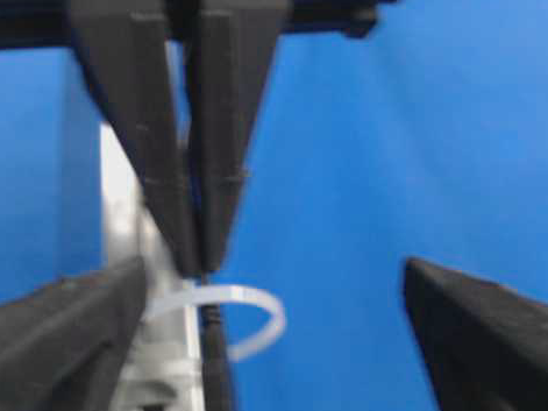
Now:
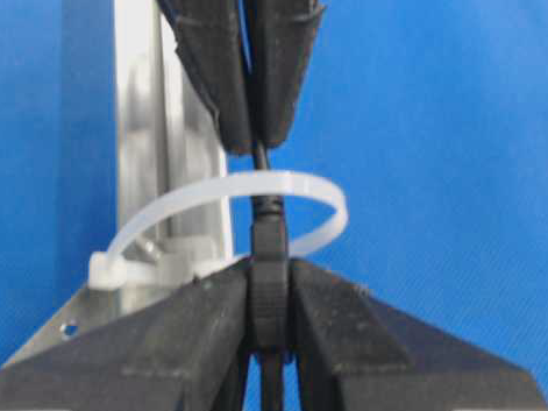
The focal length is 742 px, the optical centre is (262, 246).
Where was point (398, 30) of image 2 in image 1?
[322, 187]
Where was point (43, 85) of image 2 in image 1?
[44, 233]
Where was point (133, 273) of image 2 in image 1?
hidden
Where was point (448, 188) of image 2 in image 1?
[363, 306]
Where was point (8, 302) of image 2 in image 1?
hidden
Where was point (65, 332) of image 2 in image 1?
out of view
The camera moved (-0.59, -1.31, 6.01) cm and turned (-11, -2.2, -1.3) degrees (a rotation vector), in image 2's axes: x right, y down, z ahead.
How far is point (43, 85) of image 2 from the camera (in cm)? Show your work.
Same point in image 1: (44, 233)
Lens distortion: small
Corrected for the turn = (44, 233) rotated by (11, 2.2, 1.3) degrees = (72, 84)
Parallax in x = 72 - 43 = 29 px
Pixels from centre = 72 - 262 = -190 px
Depth = (focal length * move right - pixels from centre * move ahead) / parallax = (742 * (-0.59) - (-190) * 6.01) / 29 = (-437.78 - (-1141.9)) / 29 = 704.12 / 29 = 24.3 cm
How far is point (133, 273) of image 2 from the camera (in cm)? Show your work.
Same point in image 1: hidden, so can't triangulate
Depth by eye ≈ 16.9 cm
